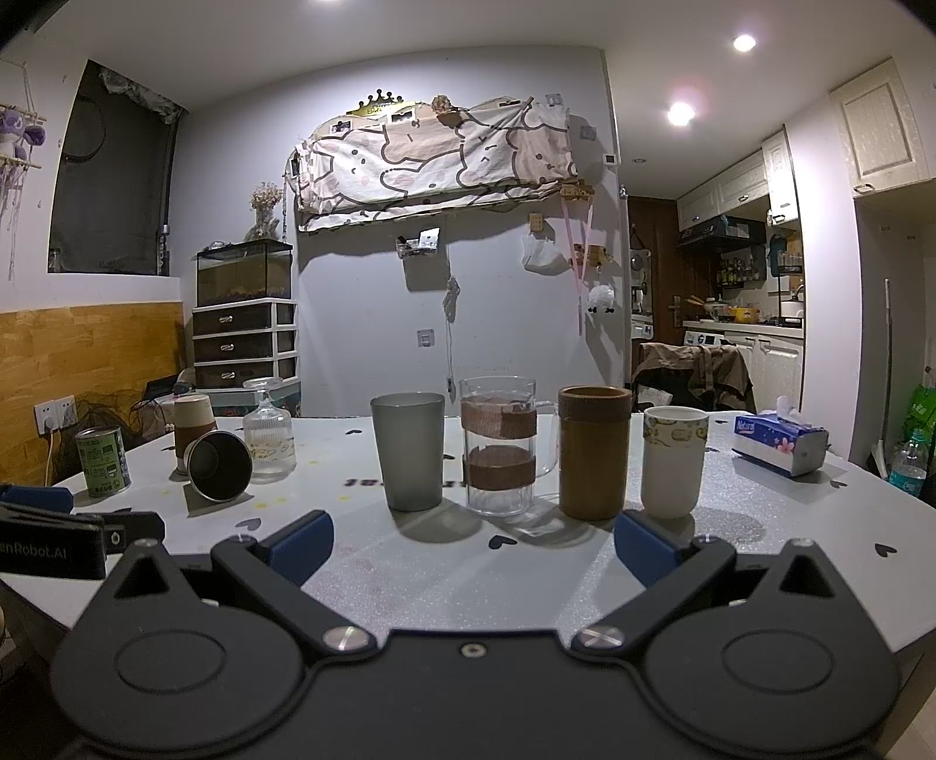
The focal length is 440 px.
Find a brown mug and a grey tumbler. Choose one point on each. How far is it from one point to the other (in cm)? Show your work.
Brown mug: at (592, 413), depth ≈ 37.7 cm
Grey tumbler: at (408, 420), depth ≈ 40.5 cm
Difference in the image plane ≈ 16.7 cm
Depth difference = 40.5 - 37.7 = 2.8 cm
Straight-line distance = √(difference in the image plane² + depth difference²) = √(16.7² + 2.8²) = 16.9 cm
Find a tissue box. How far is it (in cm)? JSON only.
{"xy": [788, 447], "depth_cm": 42.8}
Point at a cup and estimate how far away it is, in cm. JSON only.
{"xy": [674, 431], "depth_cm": 35.2}
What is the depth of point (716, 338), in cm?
257.3
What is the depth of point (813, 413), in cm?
157.7
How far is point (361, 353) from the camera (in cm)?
142.3
